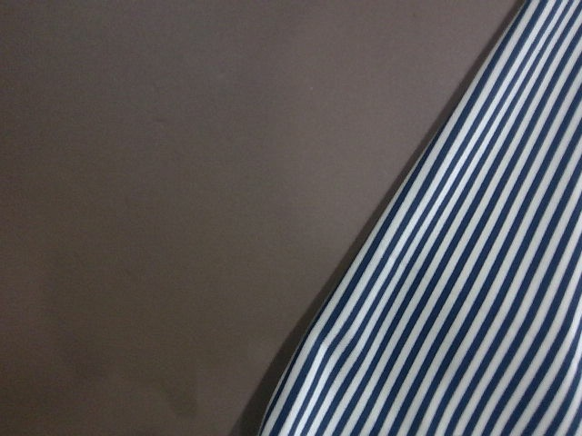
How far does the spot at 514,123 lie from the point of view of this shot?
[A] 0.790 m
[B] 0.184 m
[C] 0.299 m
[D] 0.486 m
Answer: [B] 0.184 m
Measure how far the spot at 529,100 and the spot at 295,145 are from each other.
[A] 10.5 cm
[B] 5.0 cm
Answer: [A] 10.5 cm
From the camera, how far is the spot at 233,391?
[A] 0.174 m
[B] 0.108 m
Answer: [A] 0.174 m
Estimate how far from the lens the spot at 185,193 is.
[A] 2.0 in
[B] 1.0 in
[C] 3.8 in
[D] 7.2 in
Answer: [D] 7.2 in
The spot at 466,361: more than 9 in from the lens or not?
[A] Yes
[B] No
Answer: [B] No
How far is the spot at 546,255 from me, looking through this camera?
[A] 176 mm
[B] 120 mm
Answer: [A] 176 mm
